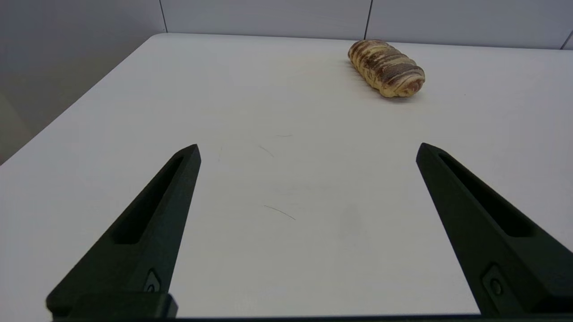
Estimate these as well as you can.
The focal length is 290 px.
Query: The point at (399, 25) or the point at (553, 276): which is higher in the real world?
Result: The point at (553, 276).
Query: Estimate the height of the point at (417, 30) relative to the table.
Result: Roughly 25 mm.
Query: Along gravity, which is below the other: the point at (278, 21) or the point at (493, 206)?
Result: The point at (278, 21).
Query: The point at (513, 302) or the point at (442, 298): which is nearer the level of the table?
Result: The point at (442, 298).
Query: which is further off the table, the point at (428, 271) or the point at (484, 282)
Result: The point at (484, 282).
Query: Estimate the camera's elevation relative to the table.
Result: Roughly 197 mm.
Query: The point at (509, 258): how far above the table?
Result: Roughly 133 mm.
